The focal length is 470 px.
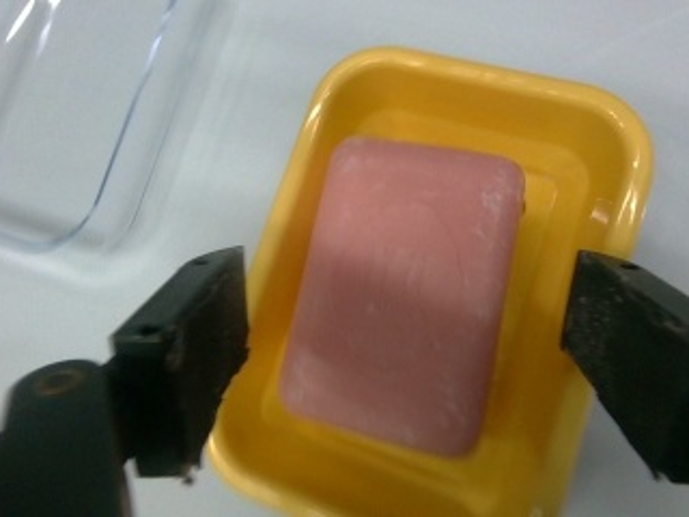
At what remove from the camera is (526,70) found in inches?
6.31

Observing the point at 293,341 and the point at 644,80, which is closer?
the point at 293,341

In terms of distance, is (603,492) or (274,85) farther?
(274,85)

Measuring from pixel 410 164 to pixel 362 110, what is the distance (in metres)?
0.03

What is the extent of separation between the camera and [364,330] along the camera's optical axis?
11.6 centimetres

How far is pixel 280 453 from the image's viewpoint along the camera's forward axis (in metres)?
0.13

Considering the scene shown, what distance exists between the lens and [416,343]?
11.2 centimetres

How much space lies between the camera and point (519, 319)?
13.8 cm

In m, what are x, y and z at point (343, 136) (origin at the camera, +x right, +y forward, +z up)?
(0.000, 0.144, 0.038)

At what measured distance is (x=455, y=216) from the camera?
4.55 inches

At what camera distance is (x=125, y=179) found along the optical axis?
0.615 feet

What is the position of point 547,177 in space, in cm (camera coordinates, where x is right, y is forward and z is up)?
(6.2, 14.1, 2.5)

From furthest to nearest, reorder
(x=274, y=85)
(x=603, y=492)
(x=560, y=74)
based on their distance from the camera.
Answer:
1. (x=274, y=85)
2. (x=560, y=74)
3. (x=603, y=492)

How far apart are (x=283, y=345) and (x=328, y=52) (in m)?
0.11

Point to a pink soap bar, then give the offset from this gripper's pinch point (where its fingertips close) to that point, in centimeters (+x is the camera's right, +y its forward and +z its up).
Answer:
(410,268), offset (0.4, 0.4, 0.4)

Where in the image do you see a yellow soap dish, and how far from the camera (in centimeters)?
[591,119], 12.0 centimeters

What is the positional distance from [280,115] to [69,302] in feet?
0.36

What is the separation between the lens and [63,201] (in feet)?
0.63

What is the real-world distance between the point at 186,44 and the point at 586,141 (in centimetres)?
15.7
